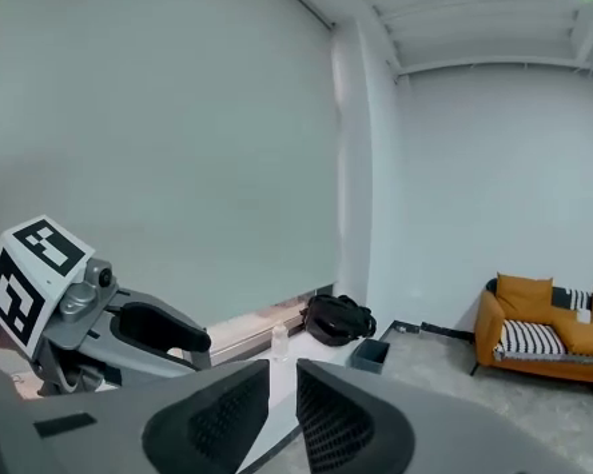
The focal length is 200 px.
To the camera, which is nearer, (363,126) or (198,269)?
(198,269)

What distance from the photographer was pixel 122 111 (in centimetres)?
40.7

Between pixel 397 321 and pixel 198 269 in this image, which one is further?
pixel 397 321

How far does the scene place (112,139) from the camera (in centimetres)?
40.0

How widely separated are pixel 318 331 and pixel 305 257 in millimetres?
409

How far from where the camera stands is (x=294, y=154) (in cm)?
94.3

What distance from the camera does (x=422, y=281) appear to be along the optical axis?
193.0 centimetres

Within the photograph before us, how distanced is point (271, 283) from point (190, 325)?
26.46 inches

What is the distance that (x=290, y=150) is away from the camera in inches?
36.27

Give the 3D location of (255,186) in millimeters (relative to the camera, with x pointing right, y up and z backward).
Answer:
(-158, 202, -780)

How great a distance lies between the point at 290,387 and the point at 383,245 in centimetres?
110.2

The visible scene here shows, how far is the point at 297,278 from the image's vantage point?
0.976 meters

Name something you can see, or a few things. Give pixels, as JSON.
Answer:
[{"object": "orange sofa", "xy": [549, 330]}]

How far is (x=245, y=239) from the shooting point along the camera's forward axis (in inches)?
29.36

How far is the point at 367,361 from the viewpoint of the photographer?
1005 mm

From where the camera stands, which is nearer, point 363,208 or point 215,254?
point 215,254

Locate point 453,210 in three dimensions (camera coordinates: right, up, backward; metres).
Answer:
(1.561, 0.295, -1.763)

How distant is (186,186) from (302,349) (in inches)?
37.16
